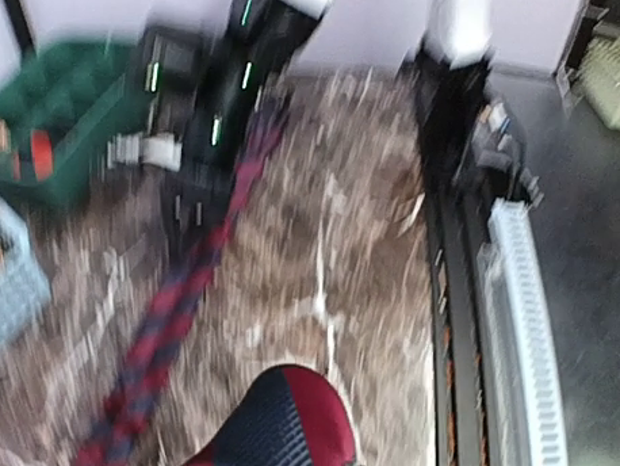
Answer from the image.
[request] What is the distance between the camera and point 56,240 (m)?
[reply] 0.497 metres
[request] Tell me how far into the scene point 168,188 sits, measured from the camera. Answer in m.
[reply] 0.407 metres
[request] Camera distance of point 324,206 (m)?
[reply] 0.532 metres
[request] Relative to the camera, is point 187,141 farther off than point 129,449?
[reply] yes
